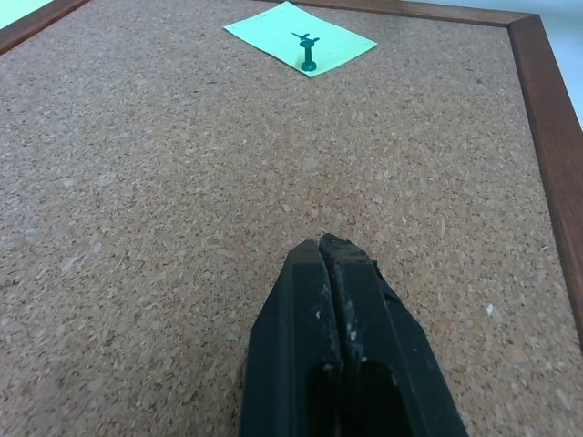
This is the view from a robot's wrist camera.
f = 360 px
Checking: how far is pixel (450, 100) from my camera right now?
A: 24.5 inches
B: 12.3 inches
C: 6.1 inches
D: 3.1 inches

C

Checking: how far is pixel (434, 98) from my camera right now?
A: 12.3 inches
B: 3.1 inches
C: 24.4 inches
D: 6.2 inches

D

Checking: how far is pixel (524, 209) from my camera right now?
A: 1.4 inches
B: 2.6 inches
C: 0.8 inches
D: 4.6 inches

D

